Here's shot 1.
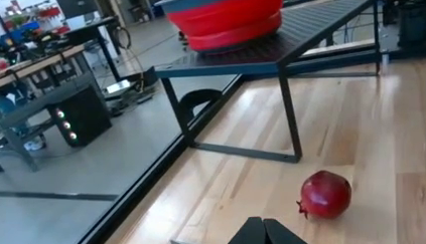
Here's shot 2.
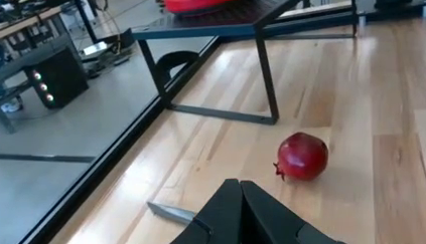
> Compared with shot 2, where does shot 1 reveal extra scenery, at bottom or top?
top
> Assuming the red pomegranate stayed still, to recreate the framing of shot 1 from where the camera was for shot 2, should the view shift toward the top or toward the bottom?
toward the top
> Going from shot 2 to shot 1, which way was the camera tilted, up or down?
up
